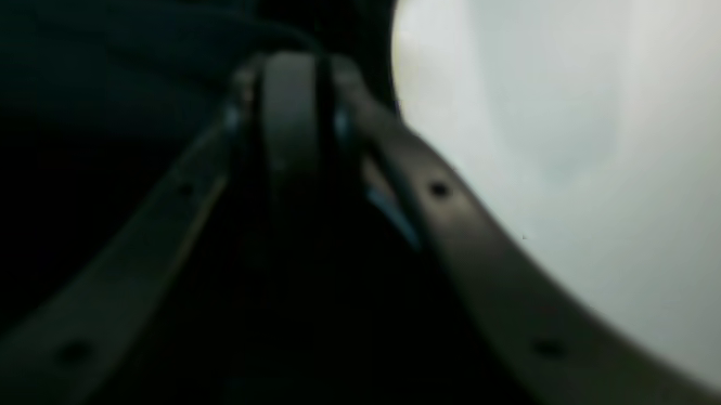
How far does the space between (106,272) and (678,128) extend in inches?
10.73

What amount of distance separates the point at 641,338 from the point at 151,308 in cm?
22.9

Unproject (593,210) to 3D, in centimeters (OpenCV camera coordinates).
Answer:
(9.5, 0.2, 25.3)

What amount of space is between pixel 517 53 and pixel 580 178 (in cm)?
6.0

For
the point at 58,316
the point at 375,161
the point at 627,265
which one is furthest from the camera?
the point at 627,265

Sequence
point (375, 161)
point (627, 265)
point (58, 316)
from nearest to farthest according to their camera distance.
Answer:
1. point (58, 316)
2. point (375, 161)
3. point (627, 265)

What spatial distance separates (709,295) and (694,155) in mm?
61

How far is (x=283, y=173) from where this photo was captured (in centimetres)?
9.9

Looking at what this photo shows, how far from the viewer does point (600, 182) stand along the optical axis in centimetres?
25.7

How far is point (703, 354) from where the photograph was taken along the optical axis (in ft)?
0.828

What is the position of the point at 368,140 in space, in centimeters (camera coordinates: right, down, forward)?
(0.1, -1.0, 9.6)

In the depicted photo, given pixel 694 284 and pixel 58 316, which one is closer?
pixel 58 316

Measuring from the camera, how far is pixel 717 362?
254mm

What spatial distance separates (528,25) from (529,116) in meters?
0.045

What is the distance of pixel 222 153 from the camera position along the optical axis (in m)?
0.091

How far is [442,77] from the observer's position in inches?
9.76

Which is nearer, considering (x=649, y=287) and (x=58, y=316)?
(x=58, y=316)

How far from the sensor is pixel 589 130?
0.859 ft

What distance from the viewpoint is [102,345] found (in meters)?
0.058

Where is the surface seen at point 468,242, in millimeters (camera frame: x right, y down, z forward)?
(13, 5, 75)

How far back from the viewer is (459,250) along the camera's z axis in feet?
0.242

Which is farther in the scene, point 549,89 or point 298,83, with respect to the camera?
point 549,89
